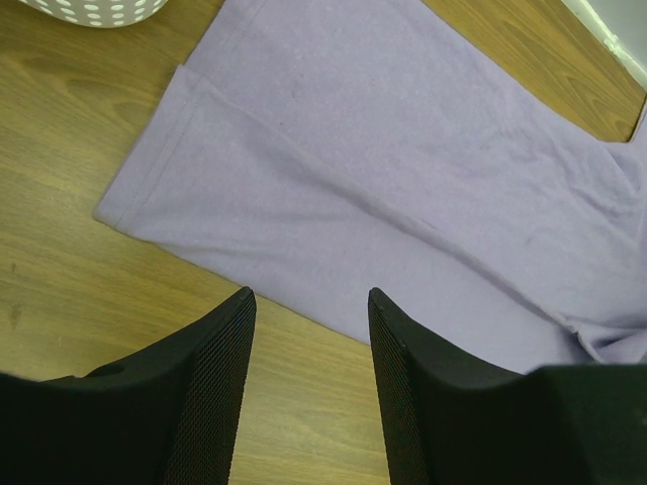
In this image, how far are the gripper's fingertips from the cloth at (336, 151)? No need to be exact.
0.17 m
